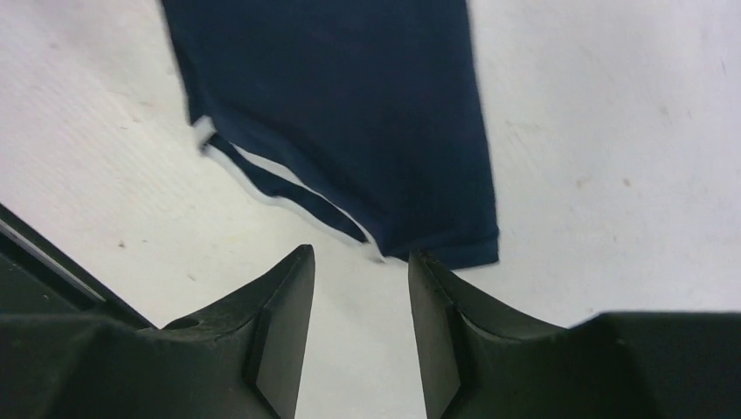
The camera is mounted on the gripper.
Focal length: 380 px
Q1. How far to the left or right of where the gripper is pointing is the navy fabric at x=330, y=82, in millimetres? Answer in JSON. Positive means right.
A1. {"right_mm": -16}

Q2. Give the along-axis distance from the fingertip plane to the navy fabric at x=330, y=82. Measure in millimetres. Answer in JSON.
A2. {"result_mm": 99}

